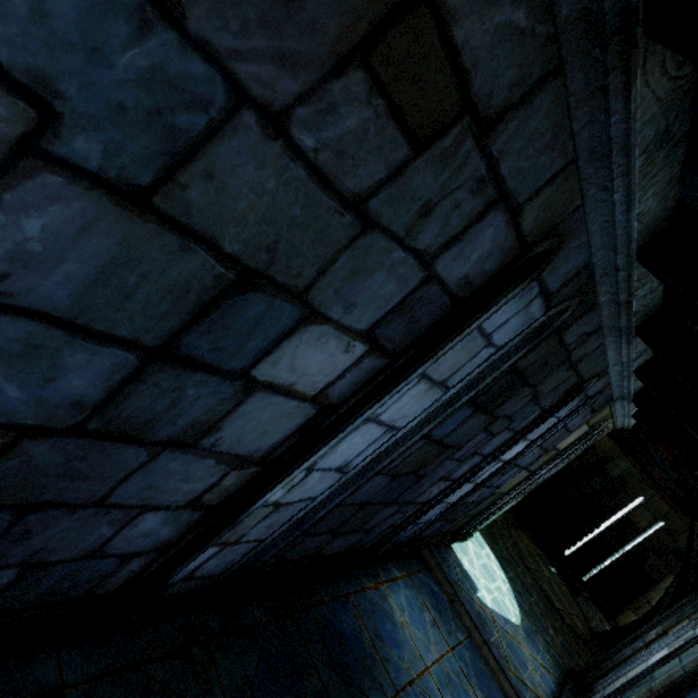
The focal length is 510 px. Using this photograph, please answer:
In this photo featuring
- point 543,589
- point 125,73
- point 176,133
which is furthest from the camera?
point 543,589

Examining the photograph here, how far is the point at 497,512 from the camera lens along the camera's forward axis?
33.9 ft

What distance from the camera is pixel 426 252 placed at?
86.2 inches

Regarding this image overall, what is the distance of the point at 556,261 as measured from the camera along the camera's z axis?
2.89 meters

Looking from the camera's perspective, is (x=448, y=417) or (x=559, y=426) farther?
(x=559, y=426)

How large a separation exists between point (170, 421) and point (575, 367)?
4.14 m

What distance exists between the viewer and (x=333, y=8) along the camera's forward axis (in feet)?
3.93

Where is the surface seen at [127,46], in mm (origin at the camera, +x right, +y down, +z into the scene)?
(-468, -647, 1080)

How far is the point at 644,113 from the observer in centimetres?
190

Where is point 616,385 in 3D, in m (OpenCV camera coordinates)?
(3.67, 0.49, 6.70)

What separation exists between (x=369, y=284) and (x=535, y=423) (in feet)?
15.1

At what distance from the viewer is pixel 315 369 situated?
8.11 feet

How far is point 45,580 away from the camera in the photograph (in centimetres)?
274

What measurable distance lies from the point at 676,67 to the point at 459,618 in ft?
26.1

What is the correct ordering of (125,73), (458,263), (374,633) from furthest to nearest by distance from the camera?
(374,633) > (458,263) > (125,73)

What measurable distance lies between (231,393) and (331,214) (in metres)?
0.96

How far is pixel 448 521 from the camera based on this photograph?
26.1 feet

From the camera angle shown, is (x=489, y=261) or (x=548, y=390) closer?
(x=489, y=261)

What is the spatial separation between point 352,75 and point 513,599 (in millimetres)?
11381

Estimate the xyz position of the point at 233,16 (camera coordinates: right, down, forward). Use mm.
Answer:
(-256, -749, 1116)

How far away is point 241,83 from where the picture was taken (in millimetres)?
1251

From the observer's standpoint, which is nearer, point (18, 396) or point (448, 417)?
point (18, 396)

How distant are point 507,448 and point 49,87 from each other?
595 cm
